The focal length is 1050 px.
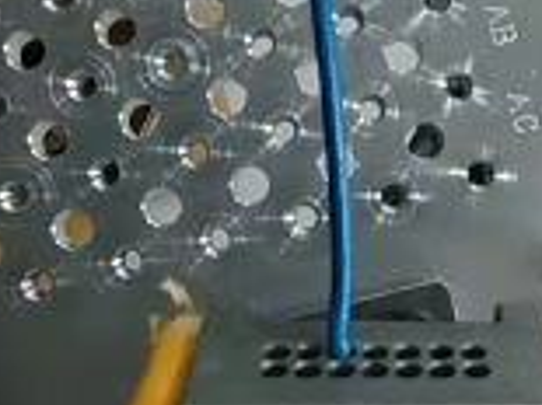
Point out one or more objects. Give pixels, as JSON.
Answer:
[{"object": "connector", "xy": [379, 382]}]

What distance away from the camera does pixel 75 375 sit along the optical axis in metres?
0.234

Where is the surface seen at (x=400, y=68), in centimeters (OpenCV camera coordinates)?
(2.9, -3.0, 23.1)

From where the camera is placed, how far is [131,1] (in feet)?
0.766

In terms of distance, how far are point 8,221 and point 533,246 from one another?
11.5 centimetres

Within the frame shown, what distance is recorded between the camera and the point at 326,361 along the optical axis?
0.375 feet

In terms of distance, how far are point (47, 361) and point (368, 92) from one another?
0.092 meters

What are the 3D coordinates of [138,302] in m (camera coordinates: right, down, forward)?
(-0.029, 0.022, 0.234)

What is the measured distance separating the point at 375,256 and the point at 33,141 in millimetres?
79

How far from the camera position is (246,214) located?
0.232 metres

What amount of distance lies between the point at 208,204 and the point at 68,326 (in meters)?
0.041

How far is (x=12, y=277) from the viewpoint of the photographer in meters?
0.235

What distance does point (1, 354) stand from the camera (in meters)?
0.235

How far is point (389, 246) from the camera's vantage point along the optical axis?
9.09 inches

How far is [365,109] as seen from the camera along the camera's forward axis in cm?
23.2
